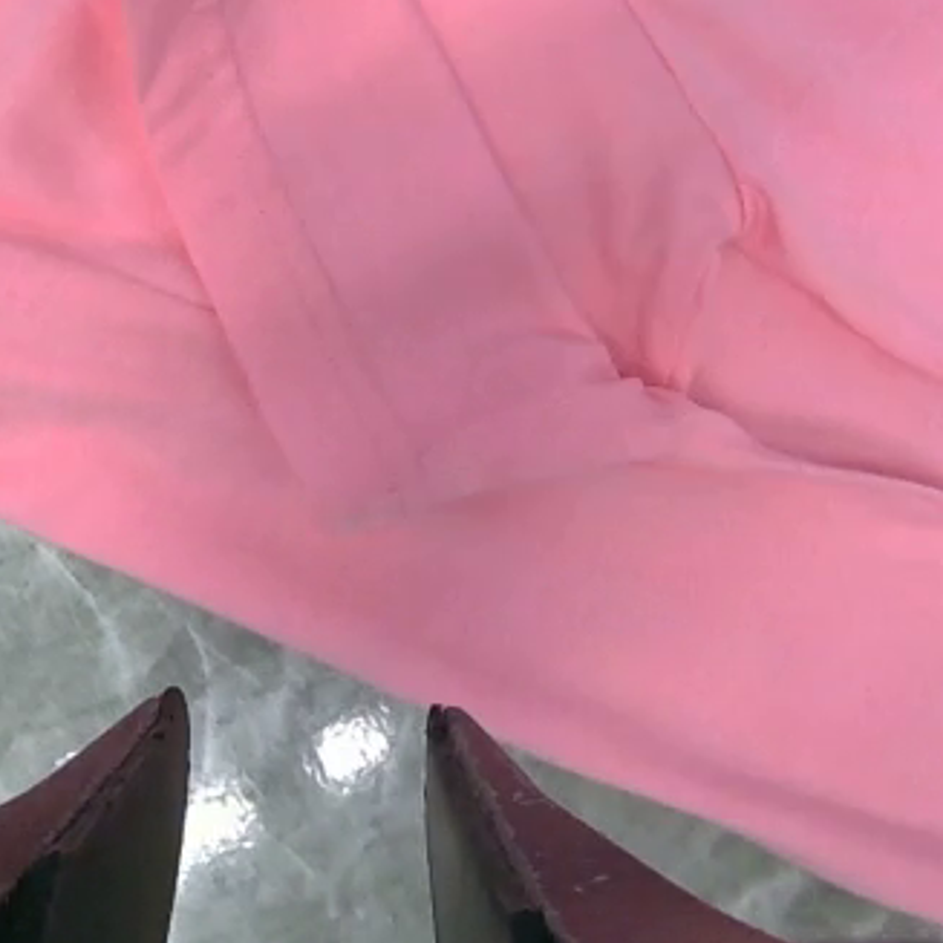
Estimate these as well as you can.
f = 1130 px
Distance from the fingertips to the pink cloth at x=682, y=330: 15.9 centimeters.
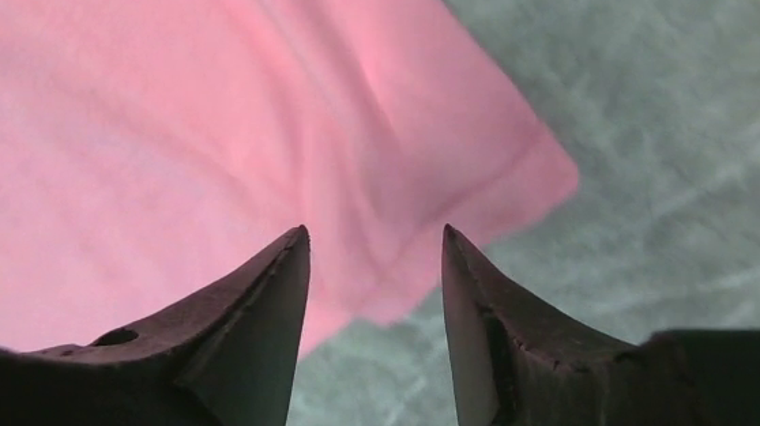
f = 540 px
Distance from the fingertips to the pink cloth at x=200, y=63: 7.7 centimeters.
